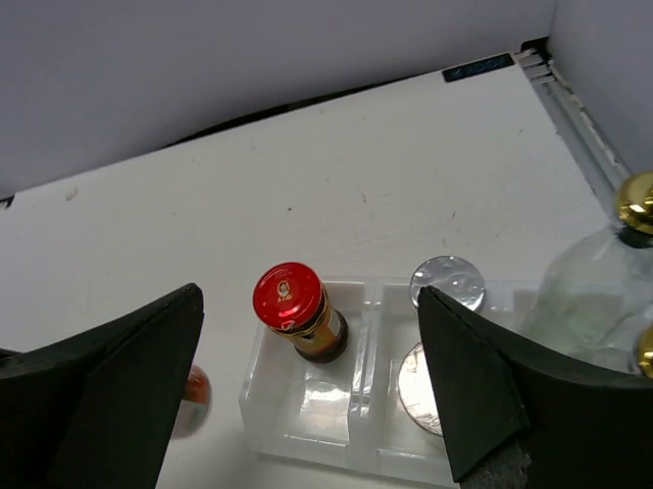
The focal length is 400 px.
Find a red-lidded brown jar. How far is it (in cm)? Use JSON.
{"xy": [291, 297], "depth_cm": 36.1}
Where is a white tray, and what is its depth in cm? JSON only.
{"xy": [337, 415], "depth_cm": 43.1}
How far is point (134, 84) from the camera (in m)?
0.673
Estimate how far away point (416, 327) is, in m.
0.452
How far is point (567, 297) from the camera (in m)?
0.249
